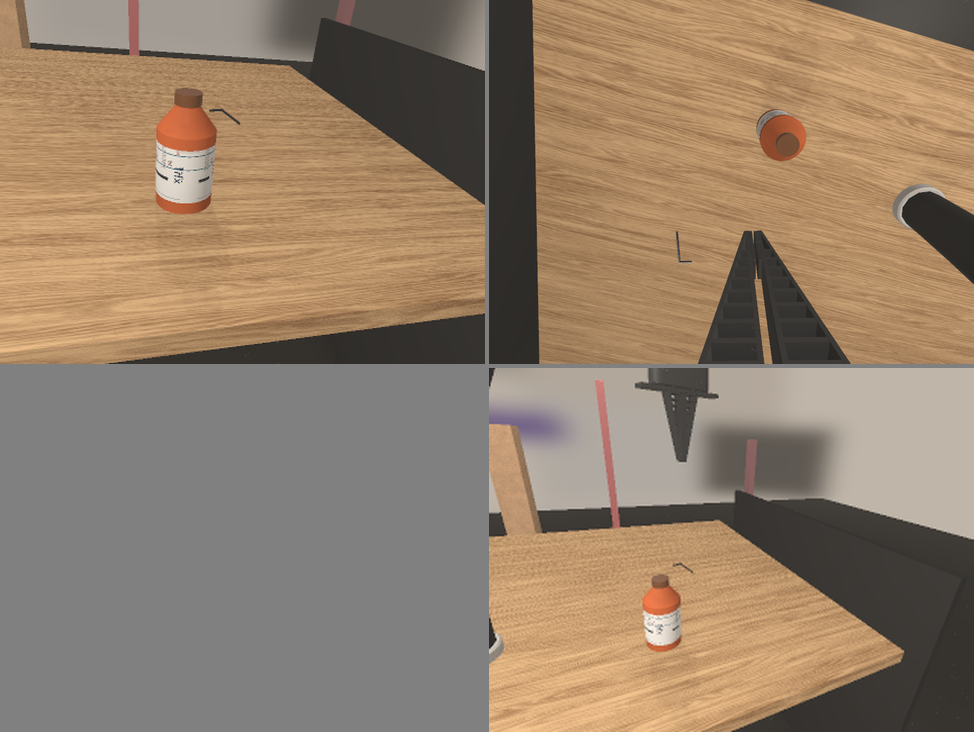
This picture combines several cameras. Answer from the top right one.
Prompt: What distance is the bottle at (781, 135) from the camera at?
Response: About 34.6 centimetres from the camera.

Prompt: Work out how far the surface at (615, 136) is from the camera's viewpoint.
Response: About 48.1 centimetres from the camera.

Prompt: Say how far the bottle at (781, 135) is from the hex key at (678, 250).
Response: Estimated: 35.2 centimetres.

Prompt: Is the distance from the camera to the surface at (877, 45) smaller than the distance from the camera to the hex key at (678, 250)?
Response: yep

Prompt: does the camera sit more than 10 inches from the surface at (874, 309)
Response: yep

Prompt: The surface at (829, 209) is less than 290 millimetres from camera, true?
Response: nope

